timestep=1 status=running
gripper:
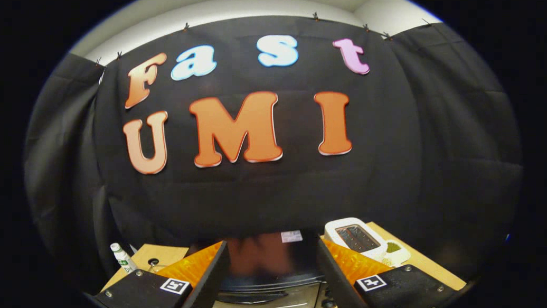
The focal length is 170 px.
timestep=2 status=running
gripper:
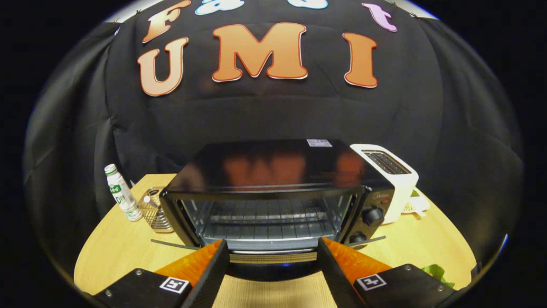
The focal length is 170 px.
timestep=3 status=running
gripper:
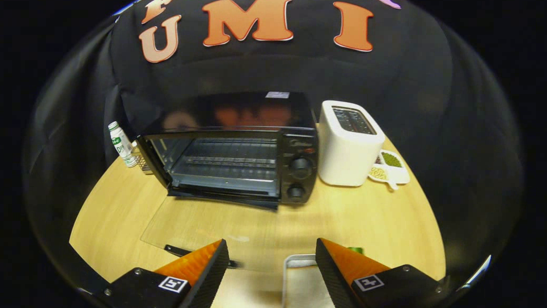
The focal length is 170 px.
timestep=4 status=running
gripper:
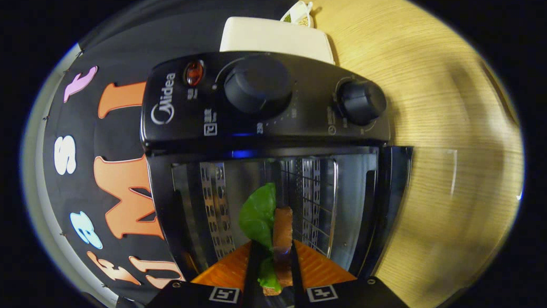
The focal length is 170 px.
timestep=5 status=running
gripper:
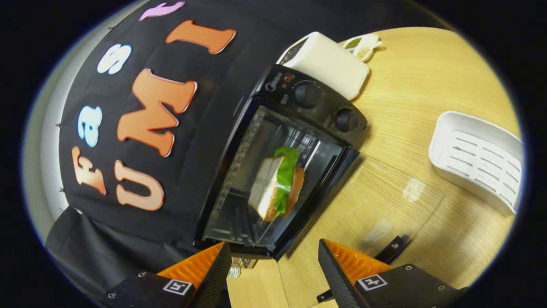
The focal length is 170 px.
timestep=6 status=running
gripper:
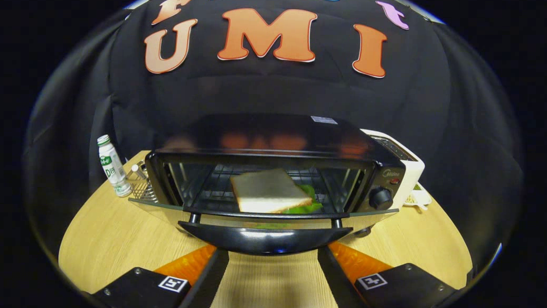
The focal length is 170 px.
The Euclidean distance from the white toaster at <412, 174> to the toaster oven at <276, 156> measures 30.2 centimeters.
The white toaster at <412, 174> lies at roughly 27.1 centimeters from the camera.
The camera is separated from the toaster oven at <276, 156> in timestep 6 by 17.6 centimeters.
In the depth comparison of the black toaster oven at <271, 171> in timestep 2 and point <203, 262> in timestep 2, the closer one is point <203, 262> in timestep 2.
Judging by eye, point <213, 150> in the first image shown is 63.4 centimeters from the camera.
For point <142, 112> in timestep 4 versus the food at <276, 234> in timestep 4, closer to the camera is point <142, 112> in timestep 4.
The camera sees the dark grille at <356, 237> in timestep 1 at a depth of 34.3 centimeters.
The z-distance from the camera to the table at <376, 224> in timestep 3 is 29.6 centimeters.
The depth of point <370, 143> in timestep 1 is 67.4 centimeters.
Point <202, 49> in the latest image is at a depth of 50.8 centimeters.
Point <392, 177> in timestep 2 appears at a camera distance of 27.9 centimeters.
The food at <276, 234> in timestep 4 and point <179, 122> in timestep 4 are 11.1 centimeters apart.
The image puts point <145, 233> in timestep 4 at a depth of 43.3 centimeters.
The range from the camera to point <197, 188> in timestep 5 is 72.8 centimeters.
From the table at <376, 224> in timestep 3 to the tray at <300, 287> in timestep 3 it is 22.0 centimeters.
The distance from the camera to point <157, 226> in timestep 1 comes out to 65.3 centimeters.
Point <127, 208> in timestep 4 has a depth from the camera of 41.4 centimeters.
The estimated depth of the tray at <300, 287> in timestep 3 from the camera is 19.8 centimeters.
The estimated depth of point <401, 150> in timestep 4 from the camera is 11.4 centimeters.
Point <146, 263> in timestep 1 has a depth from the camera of 38.6 centimeters.
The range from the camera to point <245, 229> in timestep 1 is 64.9 centimeters.
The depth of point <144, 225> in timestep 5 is 70.2 centimeters.
